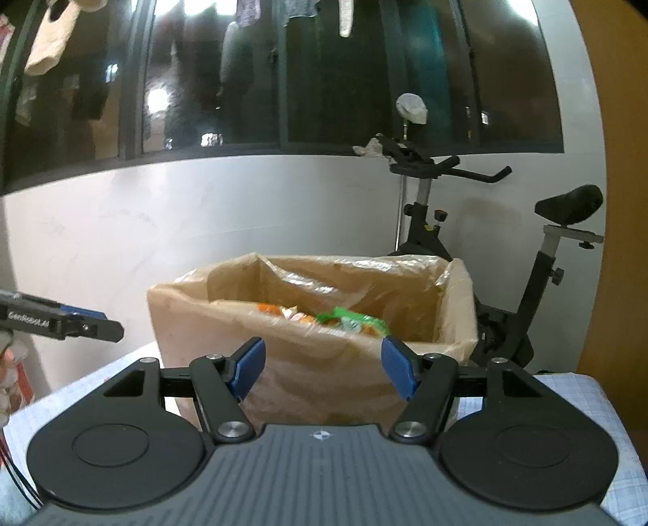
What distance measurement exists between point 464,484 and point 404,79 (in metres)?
2.07

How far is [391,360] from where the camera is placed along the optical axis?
10.7 cm

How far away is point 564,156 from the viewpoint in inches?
31.62

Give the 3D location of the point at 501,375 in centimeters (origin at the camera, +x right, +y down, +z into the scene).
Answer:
(5.3, 3.2, 7.2)

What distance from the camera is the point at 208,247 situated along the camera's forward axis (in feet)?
4.01

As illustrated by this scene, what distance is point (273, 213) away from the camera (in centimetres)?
133.1

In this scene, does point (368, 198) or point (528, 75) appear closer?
point (528, 75)

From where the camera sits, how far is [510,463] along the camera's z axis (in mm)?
39

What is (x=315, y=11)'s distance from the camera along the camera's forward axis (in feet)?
2.94

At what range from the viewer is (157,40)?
1.04 metres

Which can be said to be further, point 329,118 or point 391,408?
point 329,118

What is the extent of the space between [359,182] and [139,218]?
106.9 cm

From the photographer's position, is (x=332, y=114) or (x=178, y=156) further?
(x=332, y=114)

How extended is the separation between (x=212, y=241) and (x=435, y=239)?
36.42 inches

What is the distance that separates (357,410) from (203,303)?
5.88 inches

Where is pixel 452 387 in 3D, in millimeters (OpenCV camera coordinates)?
(37, 34, 74)

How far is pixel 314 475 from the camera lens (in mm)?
43
